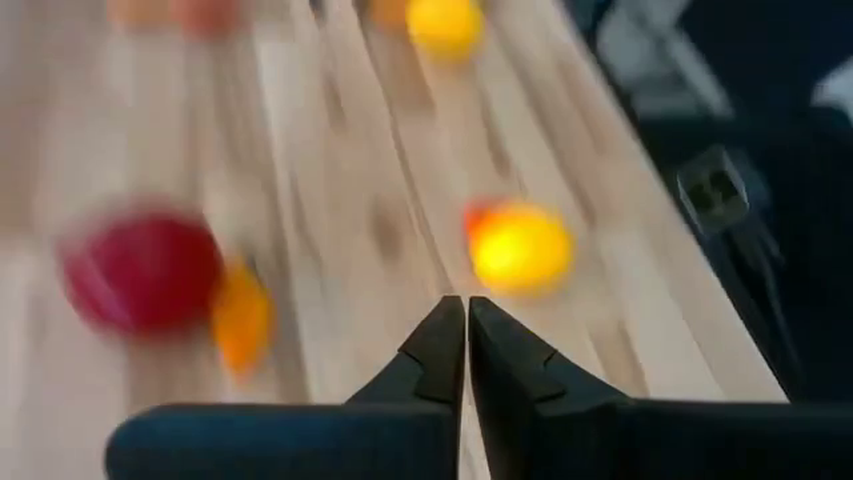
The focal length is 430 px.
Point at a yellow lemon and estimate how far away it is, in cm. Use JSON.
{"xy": [445, 20], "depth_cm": 35.3}
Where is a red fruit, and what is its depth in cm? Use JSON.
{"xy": [143, 267], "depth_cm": 19.1}
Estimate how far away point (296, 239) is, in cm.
27.4
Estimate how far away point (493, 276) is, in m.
0.264
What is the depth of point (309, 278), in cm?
26.4
